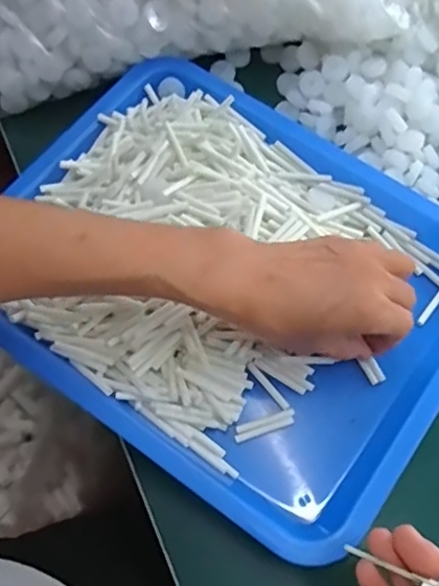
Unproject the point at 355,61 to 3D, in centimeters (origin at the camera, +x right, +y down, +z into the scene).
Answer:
(11.2, -18.9, 49.9)

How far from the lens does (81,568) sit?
23.59 inches

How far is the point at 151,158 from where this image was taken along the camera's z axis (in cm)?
44.2

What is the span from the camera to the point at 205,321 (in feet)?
1.332

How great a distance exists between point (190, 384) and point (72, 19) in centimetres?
27.6

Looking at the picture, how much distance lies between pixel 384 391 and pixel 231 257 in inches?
5.89

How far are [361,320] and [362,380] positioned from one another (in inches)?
3.07

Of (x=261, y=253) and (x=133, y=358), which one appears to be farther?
(x=133, y=358)

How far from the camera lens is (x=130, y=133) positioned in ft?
1.512

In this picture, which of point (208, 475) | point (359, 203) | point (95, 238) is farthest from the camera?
point (359, 203)

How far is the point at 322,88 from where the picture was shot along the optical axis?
1.637 feet

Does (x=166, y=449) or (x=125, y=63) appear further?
(x=125, y=63)

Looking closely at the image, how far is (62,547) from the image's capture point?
60.1 cm

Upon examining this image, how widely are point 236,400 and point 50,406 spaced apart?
1.965 feet

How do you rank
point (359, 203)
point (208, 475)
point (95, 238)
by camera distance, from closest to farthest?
point (95, 238) < point (208, 475) < point (359, 203)

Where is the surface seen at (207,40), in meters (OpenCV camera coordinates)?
(-0.009, -0.199, 0.488)

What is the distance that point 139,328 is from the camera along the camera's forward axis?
1.298 ft

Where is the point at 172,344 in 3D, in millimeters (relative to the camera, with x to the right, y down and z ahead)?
(-31, 34, 399)

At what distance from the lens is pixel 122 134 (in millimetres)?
459

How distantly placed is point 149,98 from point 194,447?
0.279 metres

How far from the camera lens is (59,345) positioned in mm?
402

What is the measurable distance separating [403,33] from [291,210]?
17.5 centimetres
